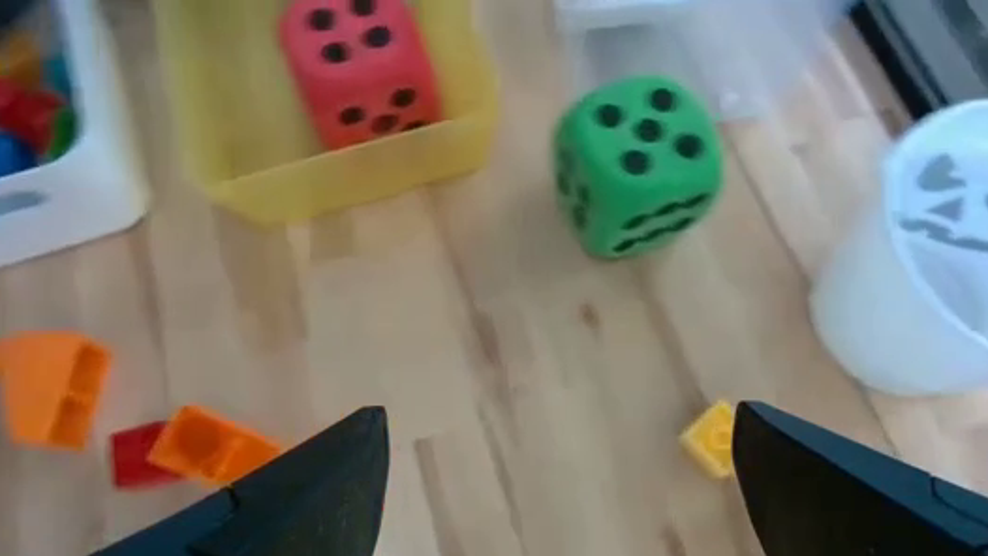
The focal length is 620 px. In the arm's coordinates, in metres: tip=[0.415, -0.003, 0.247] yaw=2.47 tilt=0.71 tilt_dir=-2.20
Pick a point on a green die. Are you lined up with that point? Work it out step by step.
Green die: at (635, 139)
Where the gripper would land if it went straight down: (551, 522)
Offset right in the image ≈ 0.047 m
Offset up in the image ≈ 0.196 m
Image right, in the arm's axes = (cos(yaw), sin(yaw)) = (cos(2.47), sin(2.47)) = (-0.783, 0.622)
Image up, in the arm's axes = (-sin(yaw), cos(yaw)) = (-0.622, -0.783)
Move = offset right × image right + offset up × image up = 0.047 × (-0.783, 0.622) + 0.196 × (-0.622, -0.783) = (-0.159, -0.124) m
Target = tip + move = (0.415, -0.003) + (-0.159, -0.124) = (0.256, -0.127) m
Length of the move = √((-0.159)² + (-0.124)²) = 0.202 m
Lined up (within 0.02 m)? 0.202 ≥ 0.02, so no
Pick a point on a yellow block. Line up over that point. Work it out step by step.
Yellow block: at (705, 438)
Where the gripper would land if it went straight down: (551, 522)
Offset right in the image ≈ 0.086 m
Offset up in the image ≈ 0.044 m
Image right, in the arm's axes = (cos(yaw), sin(yaw)) = (cos(2.47), sin(2.47)) = (-0.783, 0.622)
Image up, in the arm's axes = (-sin(yaw), cos(yaw)) = (-0.622, -0.783)
Move = offset right × image right + offset up × image up = 0.086 × (-0.783, 0.622) + 0.044 × (-0.622, -0.783) = (-0.095, 0.019) m
Target = tip + move = (0.415, -0.003) + (-0.095, 0.019) = (0.320, 0.016) m
Length of the move = √((-0.095)² + 0.019²) = 0.097 m
Lined up before moving (within 0.02 m)? 0.097 ≥ 0.02, so no
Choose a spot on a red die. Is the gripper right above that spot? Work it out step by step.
Red die: at (352, 38)
Where the gripper would land if it went straight down: (551, 522)
Offset right in the image ≈ -0.112 m
Offset up in the image ≈ 0.258 m
Image right, in the arm's axes = (cos(yaw), sin(yaw)) = (cos(2.47), sin(2.47)) = (-0.783, 0.622)
Image up, in the arm's axes = (-sin(yaw), cos(yaw)) = (-0.622, -0.783)
Move = offset right × image right + offset up × image up = -0.112 × (-0.783, 0.622) + 0.258 × (-0.622, -0.783) = (-0.073, -0.272) m
Target = tip + move = (0.415, -0.003) + (-0.073, -0.272) = (0.342, -0.275) m
Length of the move = √((-0.073)² + (-0.272)²) = 0.282 m
Lined up (within 0.02 m)? 0.282 ≥ 0.02, so no
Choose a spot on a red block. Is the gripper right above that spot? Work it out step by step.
Red block: at (134, 476)
Where the gripper would land if it went straight down: (551, 522)
Offset right in the image ≈ -0.227 m
Offset up in the image ≈ 0.020 m
Image right, in the arm's axes = (cos(yaw), sin(yaw)) = (cos(2.47), sin(2.47)) = (-0.783, 0.622)
Image up, in the arm's axes = (-sin(yaw), cos(yaw)) = (-0.622, -0.783)
Move = offset right × image right + offset up × image up = -0.227 × (-0.783, 0.622) + 0.020 × (-0.622, -0.783) = (0.165, -0.157) m
Target = tip + move = (0.415, -0.003) + (0.165, -0.157) = (0.580, -0.160) m
Length of the move = √(0.165² + (-0.157)²) = 0.228 m
Lined up (within 0.02 m)? 0.228 ≥ 0.02, so no
